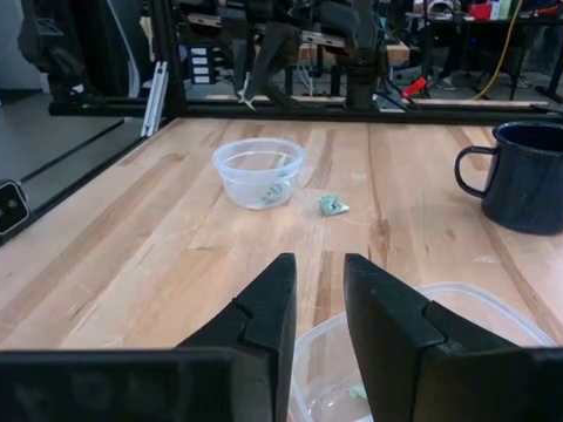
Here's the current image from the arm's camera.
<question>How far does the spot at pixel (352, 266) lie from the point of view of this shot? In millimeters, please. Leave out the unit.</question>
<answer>97</answer>
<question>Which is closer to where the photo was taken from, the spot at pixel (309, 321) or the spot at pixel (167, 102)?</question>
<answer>spot at pixel (309, 321)</answer>
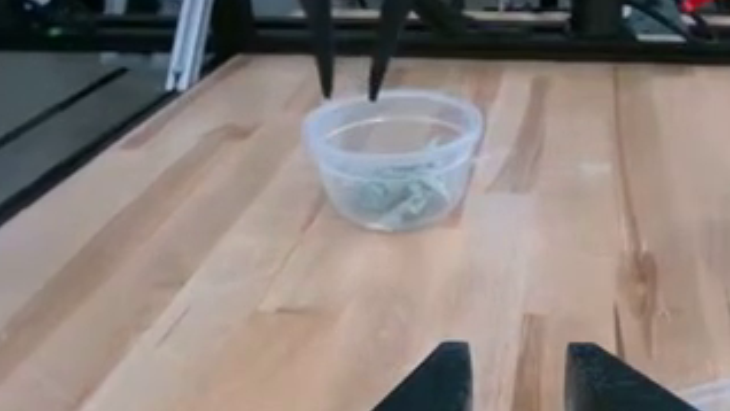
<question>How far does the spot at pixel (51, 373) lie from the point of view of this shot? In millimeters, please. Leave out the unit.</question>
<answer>360</answer>
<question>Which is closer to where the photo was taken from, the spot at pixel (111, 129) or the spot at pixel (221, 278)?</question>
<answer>spot at pixel (221, 278)</answer>
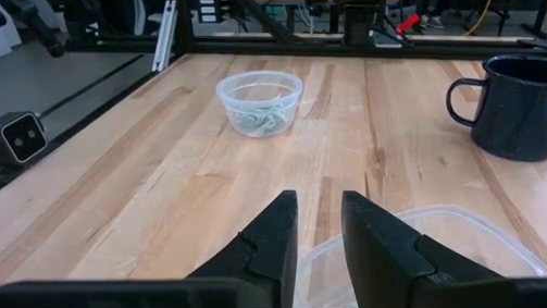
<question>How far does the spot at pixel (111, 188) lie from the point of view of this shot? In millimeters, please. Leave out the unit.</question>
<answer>374</answer>
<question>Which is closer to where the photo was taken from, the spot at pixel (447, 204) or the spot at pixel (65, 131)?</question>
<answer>spot at pixel (447, 204)</answer>
